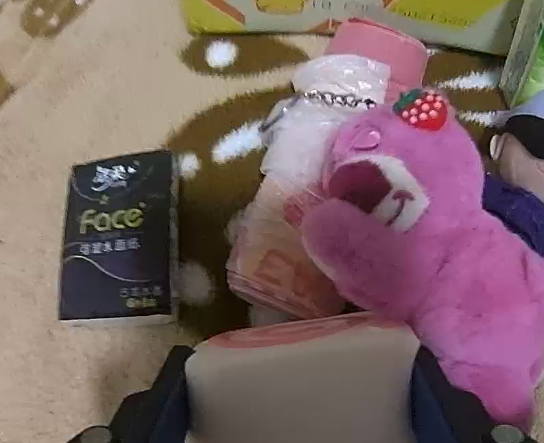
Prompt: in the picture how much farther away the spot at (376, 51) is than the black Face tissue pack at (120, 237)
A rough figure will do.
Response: approx. 3 cm

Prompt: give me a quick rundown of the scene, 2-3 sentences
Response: A bright pink stuffed toy lies on the right, next to a pinkish plastic-wrapped item, with a small dark packet off to the left. They're on a tan and brown patterned fabric, with part of a yellow printed item along the top edge. A pale rounded object with dark parts on both sides fills the bottom of the frame, probably the gripper or something it's holding.

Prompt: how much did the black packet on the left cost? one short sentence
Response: Can't tell its price from the photo.

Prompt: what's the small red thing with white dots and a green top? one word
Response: Strawberry

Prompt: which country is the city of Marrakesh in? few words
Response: Morocco

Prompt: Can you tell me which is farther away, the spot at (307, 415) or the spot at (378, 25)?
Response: the spot at (378, 25)

